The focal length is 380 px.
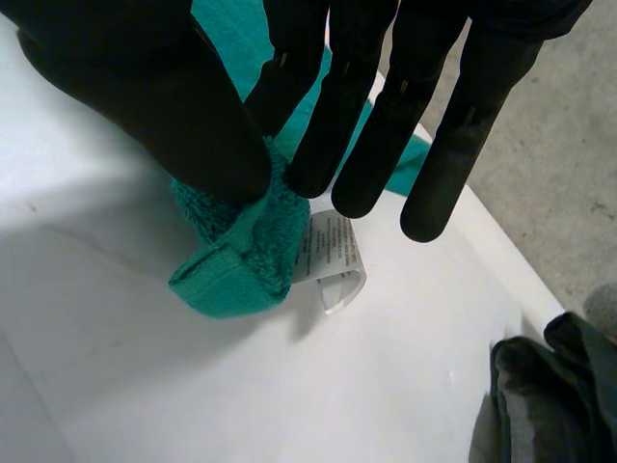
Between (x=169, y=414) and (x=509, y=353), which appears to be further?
(x=509, y=353)

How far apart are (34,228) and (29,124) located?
0.150ft

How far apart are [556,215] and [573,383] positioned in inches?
13.83

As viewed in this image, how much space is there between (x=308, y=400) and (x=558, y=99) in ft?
1.617

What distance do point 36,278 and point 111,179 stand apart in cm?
4.9

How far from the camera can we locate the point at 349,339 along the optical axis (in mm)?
187

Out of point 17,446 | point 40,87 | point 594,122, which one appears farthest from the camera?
point 594,122

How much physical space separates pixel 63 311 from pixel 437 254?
0.271 metres

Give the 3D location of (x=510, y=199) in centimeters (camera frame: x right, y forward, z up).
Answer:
(28.2, 51.9, 4.0)

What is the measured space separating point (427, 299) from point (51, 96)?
23.8 cm

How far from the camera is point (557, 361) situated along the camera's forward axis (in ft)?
0.750

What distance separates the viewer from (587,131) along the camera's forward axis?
1.485ft

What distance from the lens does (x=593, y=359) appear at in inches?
8.19

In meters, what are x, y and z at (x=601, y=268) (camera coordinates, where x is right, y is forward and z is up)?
(0.378, 0.481, -0.052)

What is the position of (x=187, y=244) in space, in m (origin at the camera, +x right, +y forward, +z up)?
(-0.047, 0.153, -0.007)

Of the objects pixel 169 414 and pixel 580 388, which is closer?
pixel 169 414

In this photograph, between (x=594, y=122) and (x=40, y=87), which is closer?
(x=40, y=87)

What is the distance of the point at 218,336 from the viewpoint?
0.458ft

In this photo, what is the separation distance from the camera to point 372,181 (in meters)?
0.132

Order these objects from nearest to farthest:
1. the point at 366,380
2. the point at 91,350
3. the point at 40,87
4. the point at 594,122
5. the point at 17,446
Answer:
the point at 17,446
the point at 91,350
the point at 40,87
the point at 366,380
the point at 594,122

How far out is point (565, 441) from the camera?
0.194m

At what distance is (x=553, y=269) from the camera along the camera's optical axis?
1.675ft

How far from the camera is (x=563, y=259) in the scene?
0.501m
